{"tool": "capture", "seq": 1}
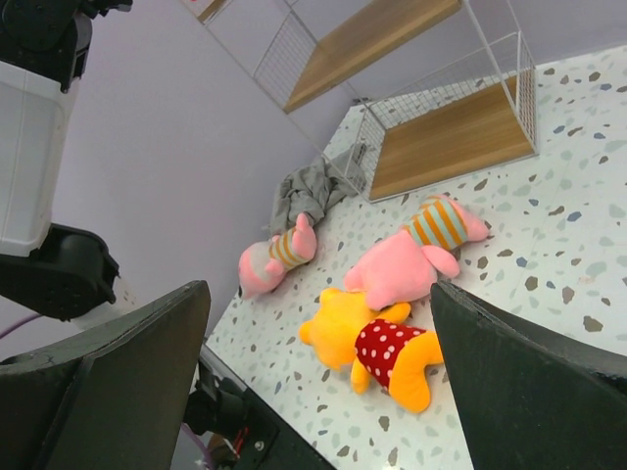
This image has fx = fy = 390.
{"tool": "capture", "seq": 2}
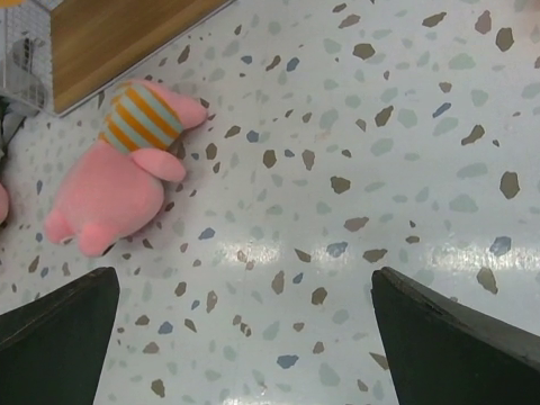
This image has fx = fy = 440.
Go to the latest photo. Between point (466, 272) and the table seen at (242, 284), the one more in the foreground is point (466, 272).
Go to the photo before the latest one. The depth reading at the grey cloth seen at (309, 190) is 814 millimeters.
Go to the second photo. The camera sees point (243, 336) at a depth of 391 millimeters.
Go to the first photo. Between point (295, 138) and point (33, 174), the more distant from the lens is point (295, 138).
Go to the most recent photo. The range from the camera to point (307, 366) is 358 millimeters.
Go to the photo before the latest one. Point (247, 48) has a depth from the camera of 857 millimeters.
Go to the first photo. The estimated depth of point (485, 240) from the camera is 527 millimeters.
